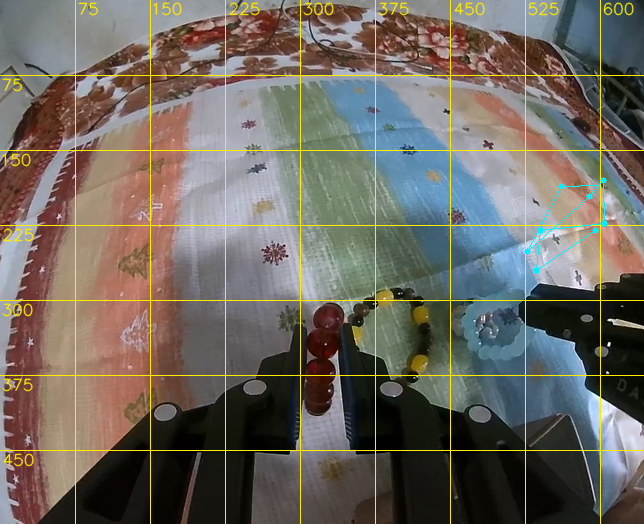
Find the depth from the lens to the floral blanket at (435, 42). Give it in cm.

About 60.0 centimetres.

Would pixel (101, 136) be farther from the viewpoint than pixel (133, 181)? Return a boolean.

True

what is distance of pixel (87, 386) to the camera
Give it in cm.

About 17.2 centimetres.

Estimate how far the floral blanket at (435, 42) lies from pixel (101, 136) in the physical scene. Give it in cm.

About 85.1 centimetres.

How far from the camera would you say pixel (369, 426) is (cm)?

About 6.8 centimetres.

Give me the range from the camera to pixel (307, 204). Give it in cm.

About 28.5 centimetres.

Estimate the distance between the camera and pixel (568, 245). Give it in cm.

About 27.3 centimetres.

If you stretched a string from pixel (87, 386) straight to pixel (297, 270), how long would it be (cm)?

About 22.1 centimetres.

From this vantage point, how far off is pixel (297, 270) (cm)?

About 24.3 centimetres.

